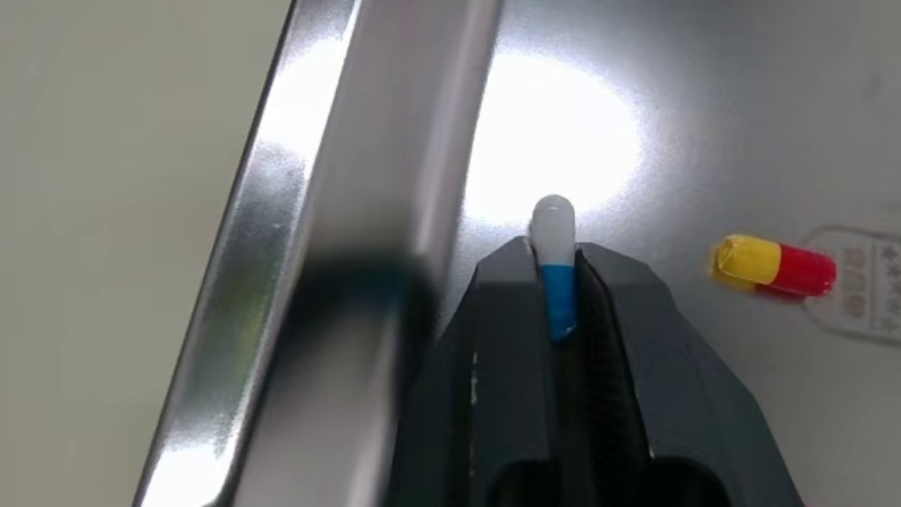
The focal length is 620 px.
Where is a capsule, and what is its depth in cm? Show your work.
Position in the image: (751, 259)
Edge pixels: (717, 251), (833, 280)
Size in pixels = sqrt((833 - 717)**2 + (280 - 251)**2) = 120 px
Real size ~ 2.3 cm
Depth = focal length * real size / size in pixels = 620 * 2.3 / 120 = 11.9 cm
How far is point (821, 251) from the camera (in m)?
0.114
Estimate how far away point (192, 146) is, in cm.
11.6
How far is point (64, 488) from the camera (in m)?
0.099
